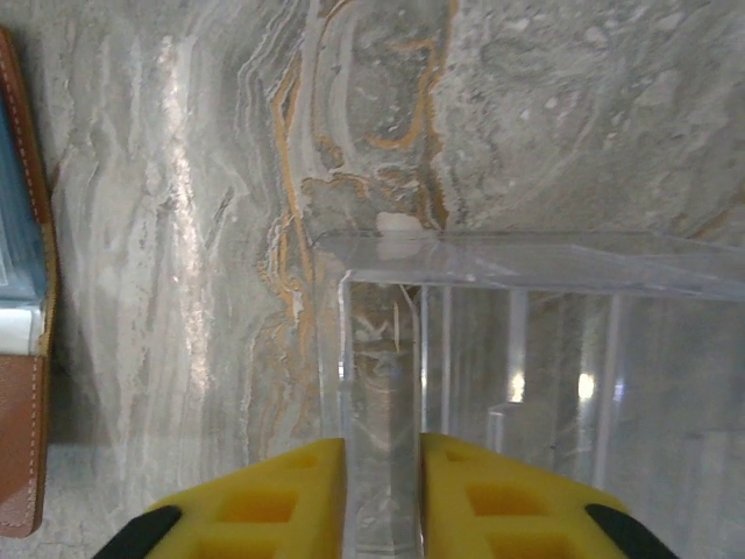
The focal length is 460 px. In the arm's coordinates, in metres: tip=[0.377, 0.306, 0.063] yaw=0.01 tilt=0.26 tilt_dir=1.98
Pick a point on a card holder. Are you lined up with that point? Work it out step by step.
Card holder: pixel (25, 373)
Where the gripper would land: (392, 370)
Error right in the image ~ -0.118 m
Error up in the image ~ -0.003 m
Image right, in the arm's axes = (cos(yaw), sin(yaw)) = (cos(0.01), sin(0.01)) = (1.000, 0.010)
Image up, in the arm's axes = (-sin(yaw), cos(yaw)) = (-0.010, 1.000)
Move = error right * image right + error up * image up = -0.118 * (1.000, 0.010) + (-0.003) * (-0.010, 1.000) = (-0.118, -0.004) m
New position = tip + move = (0.377, 0.306) + (-0.118, -0.004) = (0.259, 0.302) m
Distance to move = sqrt((-0.118)**2 + (-0.004)**2) = 0.118 m
Lined up (within 0.02 m)? 0.118 >= 0.02, so no
